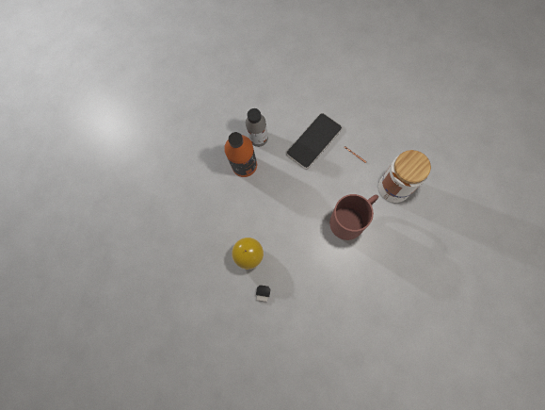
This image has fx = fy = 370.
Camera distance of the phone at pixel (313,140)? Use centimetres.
88.6
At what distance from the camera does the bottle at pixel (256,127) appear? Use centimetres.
81.2
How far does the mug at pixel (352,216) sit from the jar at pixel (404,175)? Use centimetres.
16.6
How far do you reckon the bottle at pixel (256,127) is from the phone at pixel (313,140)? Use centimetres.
15.5
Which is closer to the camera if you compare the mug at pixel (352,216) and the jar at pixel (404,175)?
jar
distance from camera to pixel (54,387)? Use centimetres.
77.6
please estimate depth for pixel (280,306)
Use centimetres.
79.5
